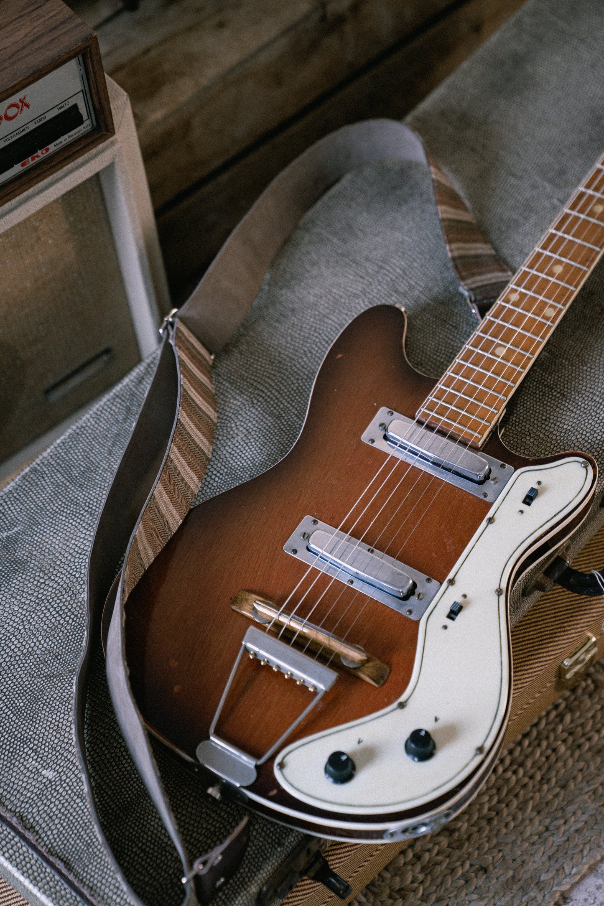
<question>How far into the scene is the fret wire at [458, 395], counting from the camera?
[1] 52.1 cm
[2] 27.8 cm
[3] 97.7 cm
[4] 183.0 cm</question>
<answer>[3]</answer>
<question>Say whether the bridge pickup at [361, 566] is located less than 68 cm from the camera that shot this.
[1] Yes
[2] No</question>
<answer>[2]</answer>
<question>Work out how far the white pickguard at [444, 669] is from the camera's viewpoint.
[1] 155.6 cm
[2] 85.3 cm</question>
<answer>[2]</answer>
